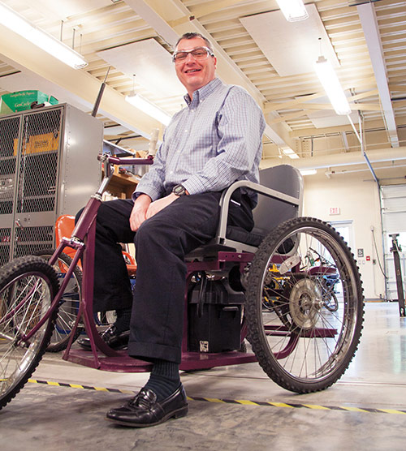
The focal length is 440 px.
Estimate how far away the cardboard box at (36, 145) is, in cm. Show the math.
Endpoints: (13, 147), (59, 141)
Physical span ≈ 38.5 cm
Span in the image = √((59 − 13)² + (147 − 141)²) = 46 px
Depth = focal length × physical span ÷ span in the image = 440 × 38.5 ÷ 46 = 368.3 cm
